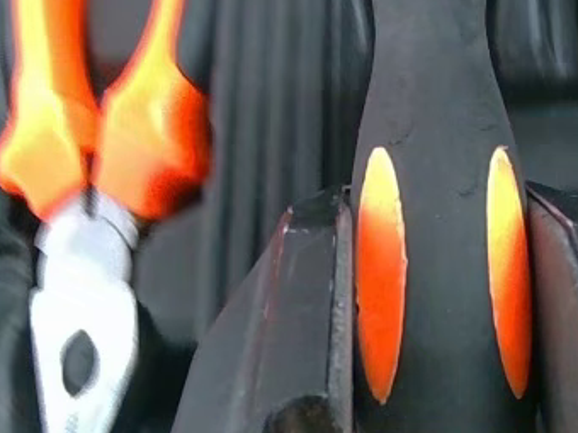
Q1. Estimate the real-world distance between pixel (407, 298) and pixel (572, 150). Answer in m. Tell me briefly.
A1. That's roughly 0.052 metres.

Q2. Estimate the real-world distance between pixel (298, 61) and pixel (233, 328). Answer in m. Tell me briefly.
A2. That's roughly 0.060 metres.

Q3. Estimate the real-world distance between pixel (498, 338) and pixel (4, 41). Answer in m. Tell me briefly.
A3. That's roughly 0.118 metres.

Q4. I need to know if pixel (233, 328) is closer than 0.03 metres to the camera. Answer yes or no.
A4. no

